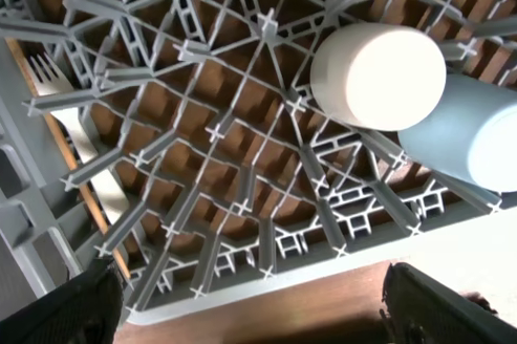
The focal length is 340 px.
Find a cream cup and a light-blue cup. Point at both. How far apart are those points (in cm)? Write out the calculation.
Cream cup: pixel (377, 74), depth ≈ 19.0 cm
Light-blue cup: pixel (489, 133), depth ≈ 19.5 cm
Difference in the image plane ≈ 7.5 cm
Depth difference = 19.5 - 19.0 = 0.5 cm
Straight-line distance = √(difference in the image plane² + depth difference²) = √(7.5² + 0.5²) = 7.5 cm
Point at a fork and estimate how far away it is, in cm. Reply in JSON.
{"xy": [79, 146], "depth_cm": 29.5}
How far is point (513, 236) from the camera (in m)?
0.333
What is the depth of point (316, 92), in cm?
26.4
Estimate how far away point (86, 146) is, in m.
0.297
